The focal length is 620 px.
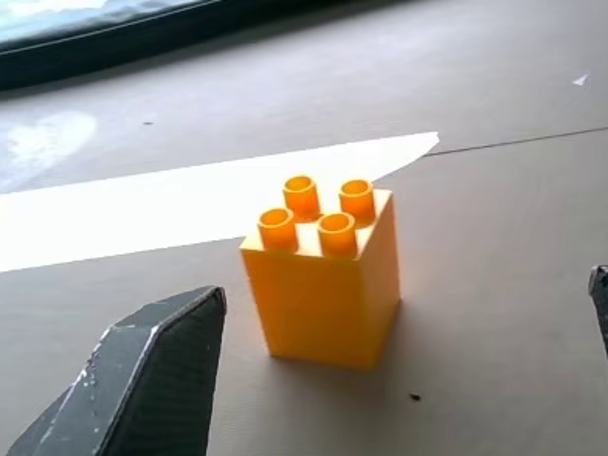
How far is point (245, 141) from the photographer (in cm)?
34.5

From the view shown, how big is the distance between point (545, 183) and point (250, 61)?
0.246 meters

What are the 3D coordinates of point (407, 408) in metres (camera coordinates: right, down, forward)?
(0.031, 0.055, 0.181)

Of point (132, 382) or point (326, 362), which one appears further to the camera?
point (326, 362)

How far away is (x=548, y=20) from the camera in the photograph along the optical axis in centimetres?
41.1

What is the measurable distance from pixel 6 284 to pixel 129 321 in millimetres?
221

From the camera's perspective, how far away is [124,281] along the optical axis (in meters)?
0.262

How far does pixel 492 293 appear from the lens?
0.214 meters

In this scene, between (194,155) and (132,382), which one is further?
(194,155)

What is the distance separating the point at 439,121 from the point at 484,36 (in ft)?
0.394

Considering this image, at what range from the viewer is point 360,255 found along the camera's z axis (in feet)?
0.565

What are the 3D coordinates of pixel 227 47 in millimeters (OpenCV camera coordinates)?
(-55, -132, 464)

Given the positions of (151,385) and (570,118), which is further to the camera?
(570,118)

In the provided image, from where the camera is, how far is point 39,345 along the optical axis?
0.784 ft

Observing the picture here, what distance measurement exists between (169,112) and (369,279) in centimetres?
24.9

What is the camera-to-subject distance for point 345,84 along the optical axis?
0.383 metres

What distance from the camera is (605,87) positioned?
0.321 m
